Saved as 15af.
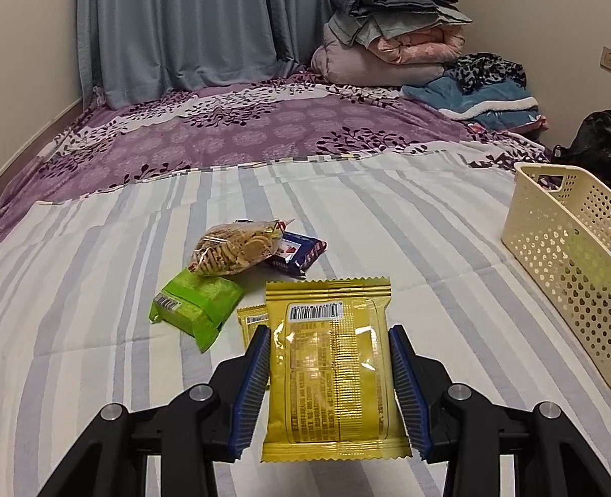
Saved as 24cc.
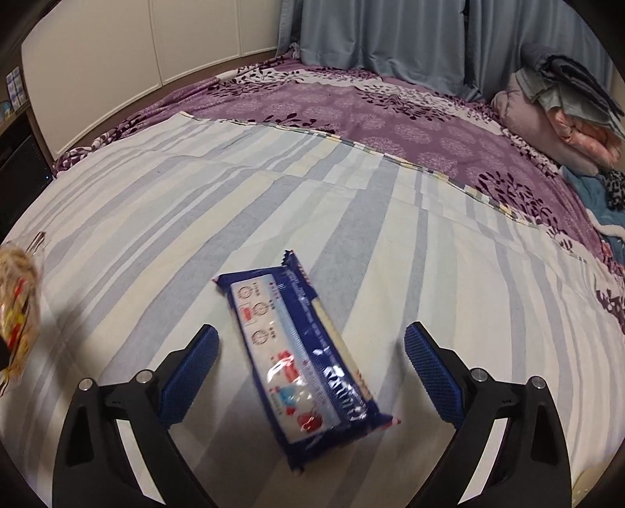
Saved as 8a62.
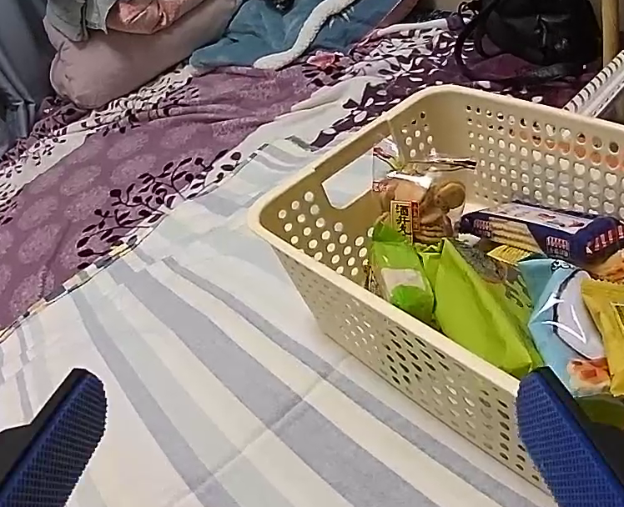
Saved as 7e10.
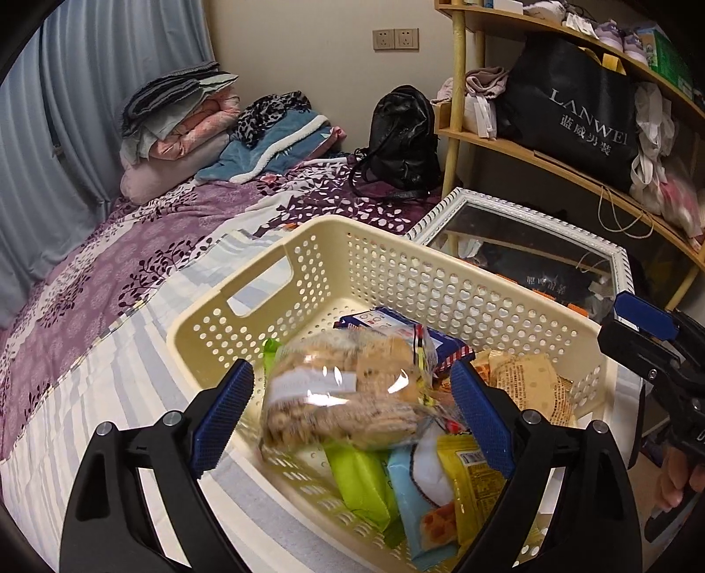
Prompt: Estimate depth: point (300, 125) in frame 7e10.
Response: 37.3 in.

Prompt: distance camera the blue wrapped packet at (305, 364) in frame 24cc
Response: 3.9 in.

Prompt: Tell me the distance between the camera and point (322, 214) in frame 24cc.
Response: 8.0 in.

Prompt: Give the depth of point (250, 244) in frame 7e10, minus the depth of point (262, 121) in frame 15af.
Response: -13.3 in.

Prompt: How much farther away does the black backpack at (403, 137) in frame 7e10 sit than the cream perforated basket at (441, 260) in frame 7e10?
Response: 16.5 in.

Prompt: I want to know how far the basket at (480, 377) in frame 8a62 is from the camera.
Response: 7.1 in.

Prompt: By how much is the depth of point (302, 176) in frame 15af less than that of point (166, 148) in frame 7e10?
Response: 6.5 in.

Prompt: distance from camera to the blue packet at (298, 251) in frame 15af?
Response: 12.7 in.

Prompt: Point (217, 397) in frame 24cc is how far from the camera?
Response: 4.0 in.

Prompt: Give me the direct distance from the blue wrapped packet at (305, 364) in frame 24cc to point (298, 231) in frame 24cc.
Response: 4.4 in.

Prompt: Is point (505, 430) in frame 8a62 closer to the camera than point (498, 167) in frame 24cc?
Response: Yep.

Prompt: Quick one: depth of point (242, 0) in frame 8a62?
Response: 49.8 in.

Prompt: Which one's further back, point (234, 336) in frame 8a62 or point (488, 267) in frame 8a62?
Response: Point (234, 336) in frame 8a62.

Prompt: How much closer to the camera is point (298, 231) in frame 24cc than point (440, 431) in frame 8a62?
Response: 3.4 in.

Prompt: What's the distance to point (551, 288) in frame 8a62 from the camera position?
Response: 8.6 in.

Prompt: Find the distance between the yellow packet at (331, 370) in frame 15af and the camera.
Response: 4.1 in.

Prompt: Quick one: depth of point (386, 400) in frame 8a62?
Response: 11.9 in.

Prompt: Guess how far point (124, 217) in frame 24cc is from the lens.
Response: 7.7 in.

